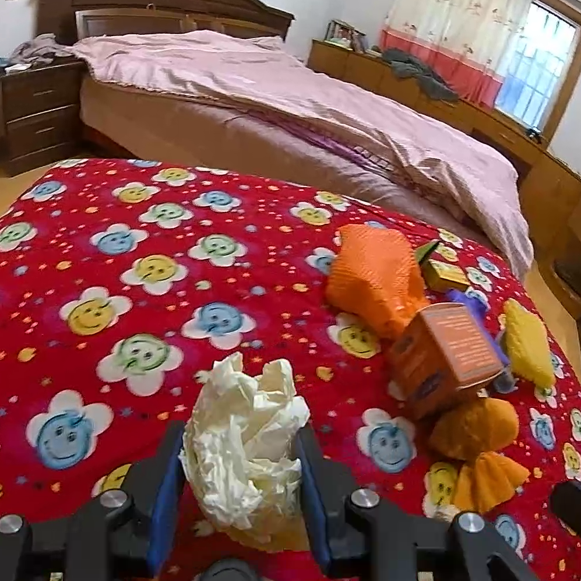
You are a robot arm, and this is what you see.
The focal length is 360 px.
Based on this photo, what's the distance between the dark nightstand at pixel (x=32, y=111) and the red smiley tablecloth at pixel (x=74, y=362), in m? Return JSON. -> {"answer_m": 1.65}
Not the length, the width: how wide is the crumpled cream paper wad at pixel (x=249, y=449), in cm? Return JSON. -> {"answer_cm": 3}
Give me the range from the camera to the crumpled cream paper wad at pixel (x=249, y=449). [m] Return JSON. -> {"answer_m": 0.10}
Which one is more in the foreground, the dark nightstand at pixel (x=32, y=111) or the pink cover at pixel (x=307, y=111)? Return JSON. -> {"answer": "pink cover"}
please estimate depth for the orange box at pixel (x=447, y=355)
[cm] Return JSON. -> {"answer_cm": 16}
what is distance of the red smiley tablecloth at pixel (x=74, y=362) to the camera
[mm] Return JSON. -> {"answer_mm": 168}
